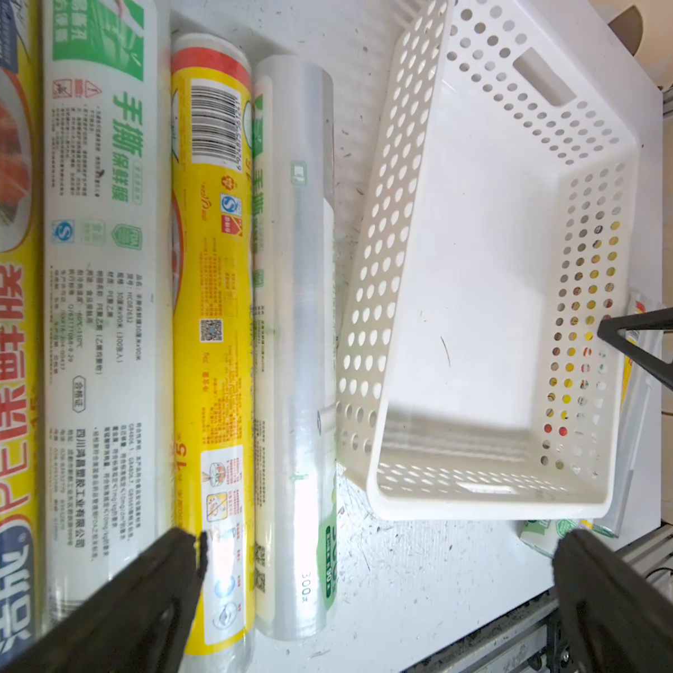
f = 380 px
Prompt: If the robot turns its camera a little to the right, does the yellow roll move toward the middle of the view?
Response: no

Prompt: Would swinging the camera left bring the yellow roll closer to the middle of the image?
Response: yes

